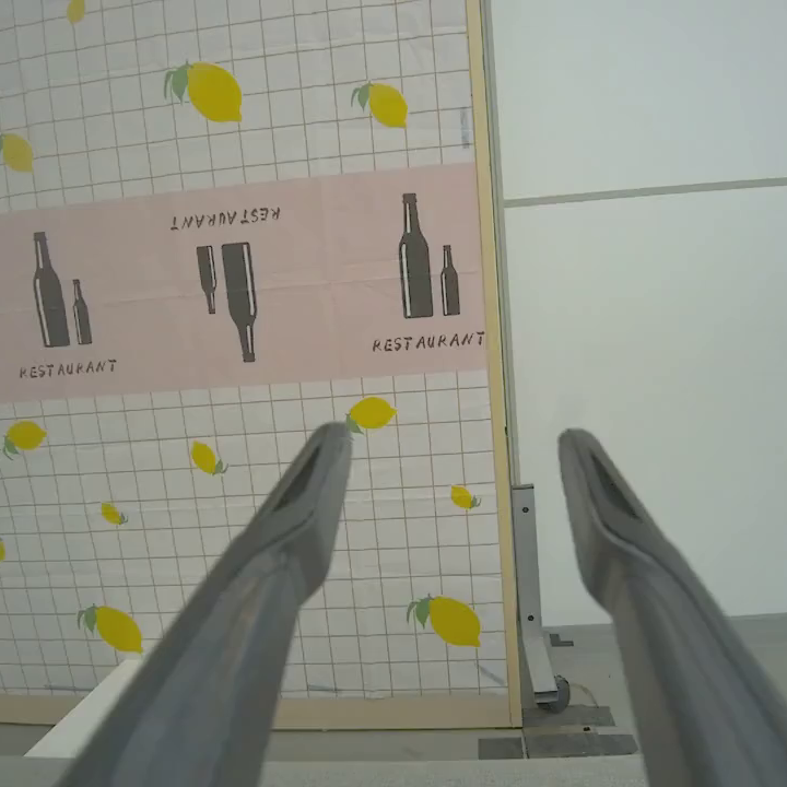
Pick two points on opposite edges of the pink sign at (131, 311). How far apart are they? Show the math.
Physical size ≈ 30.6 cm
Edge pixels: (123, 200), (137, 391)
Apparent size = √((137 - 123)² + (391 - 200)²) = 192 px
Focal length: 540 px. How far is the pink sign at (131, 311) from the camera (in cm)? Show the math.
Distance = focal length · physical size / apparent size = 540 · 30.6 / 192 = 86.1 cm
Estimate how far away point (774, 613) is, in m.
1.032
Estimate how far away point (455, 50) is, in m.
0.787
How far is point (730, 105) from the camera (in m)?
0.922
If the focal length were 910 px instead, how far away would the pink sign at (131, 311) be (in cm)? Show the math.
Distance = focal length · physical size / apparent size = 910 · 30.6 / 192 = 145.0 cm
